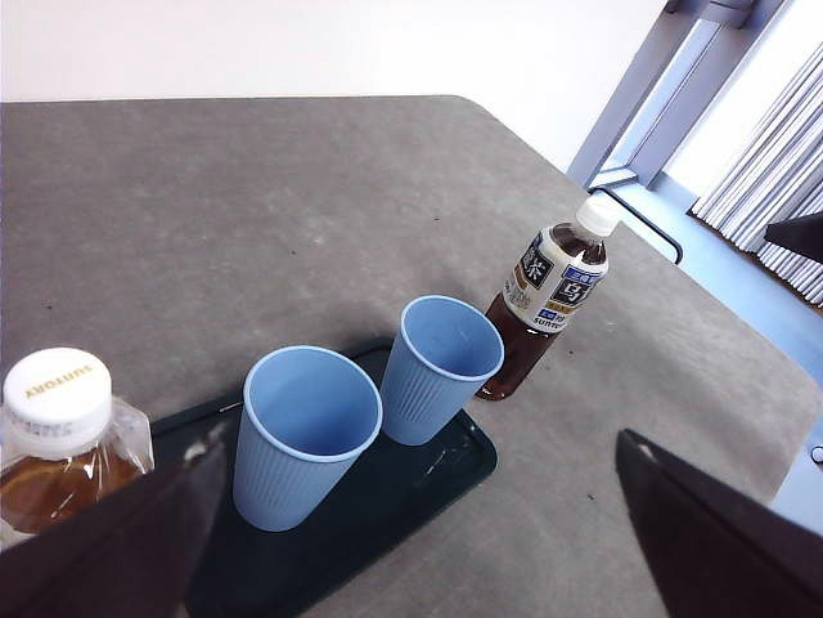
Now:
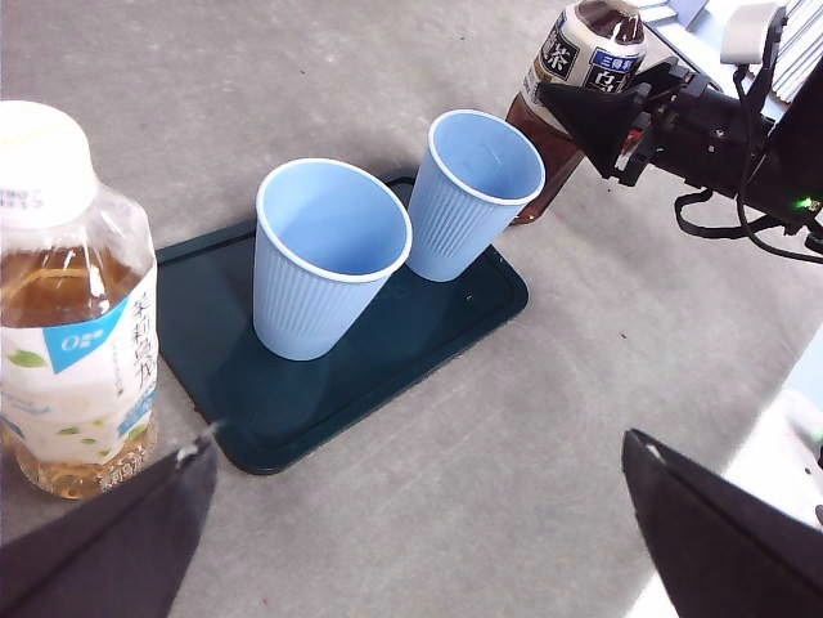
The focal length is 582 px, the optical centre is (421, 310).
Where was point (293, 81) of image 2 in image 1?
[285, 261]
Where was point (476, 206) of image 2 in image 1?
[442, 382]
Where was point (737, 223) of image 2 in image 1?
[694, 382]
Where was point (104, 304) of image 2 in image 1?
hidden
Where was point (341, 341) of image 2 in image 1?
[316, 510]
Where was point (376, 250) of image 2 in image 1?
[349, 429]
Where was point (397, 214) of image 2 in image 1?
[371, 395]
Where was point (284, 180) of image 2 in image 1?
[269, 369]
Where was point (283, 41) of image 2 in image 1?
[278, 226]
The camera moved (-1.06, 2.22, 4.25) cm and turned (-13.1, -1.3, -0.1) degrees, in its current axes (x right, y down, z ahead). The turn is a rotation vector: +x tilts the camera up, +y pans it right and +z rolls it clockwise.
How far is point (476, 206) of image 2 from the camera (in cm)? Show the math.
Same point in image 1: (442, 382)
Lens distortion: small
With the camera's turn undone = (442, 382) rotated by (13.1, 1.3, 0.1) degrees = (455, 248)
Shift in y = 248 - 206 = 42 px
Pixels from centre = 248 - 310 = -62 px
Depth = (focal length · move down - pixels from centre · move ahead) / shift = (582 · 2.22 - (-62) · 4.25) / 42 = (1292.04 - (-263.5)) / 42 = 1555.54 / 42 = 37.0 cm
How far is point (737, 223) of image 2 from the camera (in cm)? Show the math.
Same point in image 1: (694, 382)
Lens distortion: small
With the camera's turn undone = (694, 382) rotated by (13.1, 1.3, 0.1) degrees = (710, 249)
Shift in x = 710 - 737 = -27 px
Pixels from centre = 710 - 421 = 289 px
Depth = (focal length · move right - pixels from centre · move ahead) / shift = (582 · (-1.06) - 289 · 4.25) / (-27) = (-616.92 - 1228.25) / (-27) = -1845.17 / (-27) = 68.3 cm
